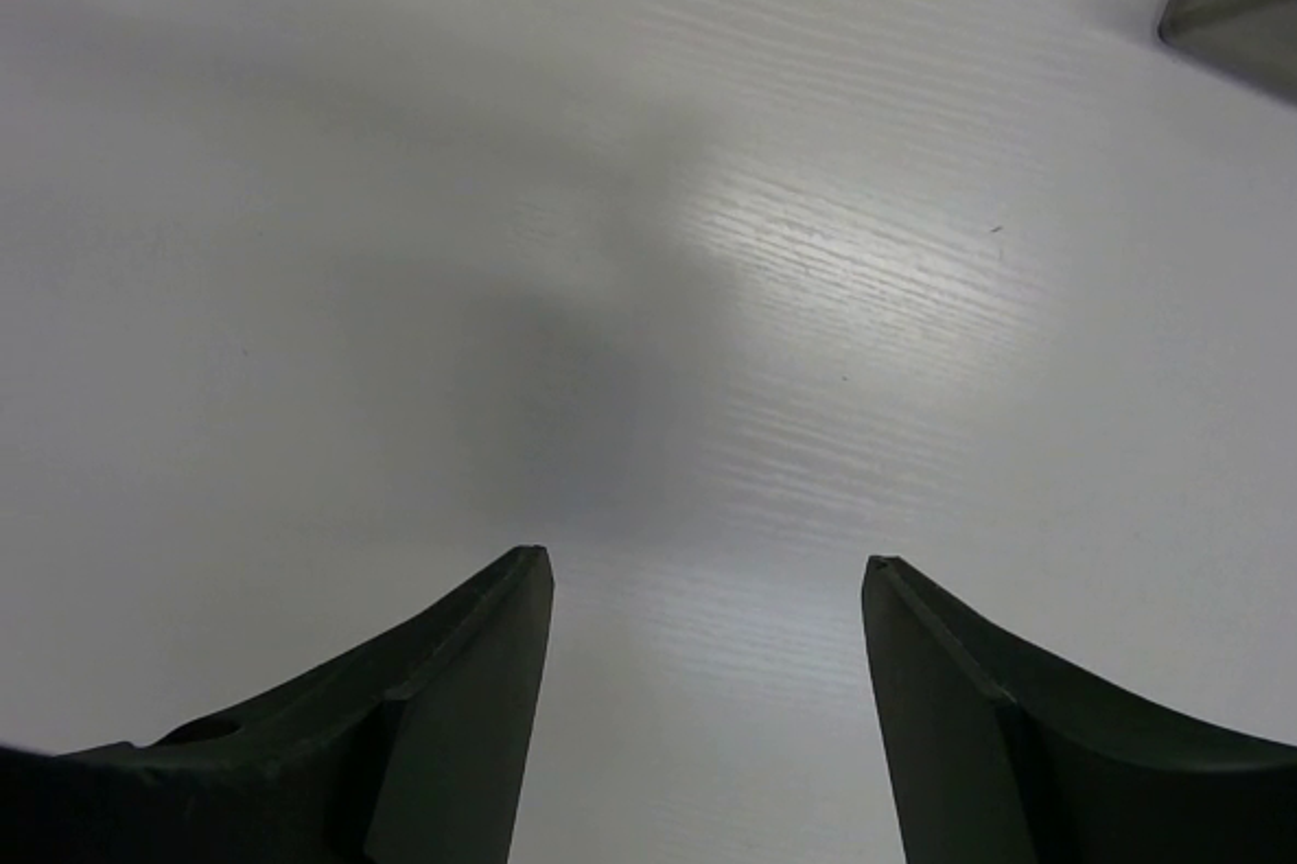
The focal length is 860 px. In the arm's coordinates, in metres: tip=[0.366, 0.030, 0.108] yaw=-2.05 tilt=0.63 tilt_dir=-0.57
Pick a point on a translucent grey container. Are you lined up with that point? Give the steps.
Translucent grey container: pixel (1284, 1)
Where the gripper would land, going straight down: (679, 428)
Offset right in the picture ≈ 0.137 m
Offset up in the picture ≈ 0.109 m
Picture right, in the arm's axes = (cos(yaw), sin(yaw)) = (cos(-2.05), sin(-2.05)) = (-0.461, -0.887)
Picture up, in the arm's axes = (-sin(yaw), cos(yaw)) = (0.887, -0.461)
Move = offset right × picture right + offset up × picture up = 0.137 × (-0.461, -0.887) + 0.109 × (0.887, -0.461) = (0.034, -0.172) m
Goal = tip + move = (0.366, 0.030) + (0.034, -0.172) = (0.400, -0.142) m
Length of the move = √(0.034² + (-0.172)²) = 0.175 m
Lined up (within 0.02 m)? 0.175 ≥ 0.02, so no
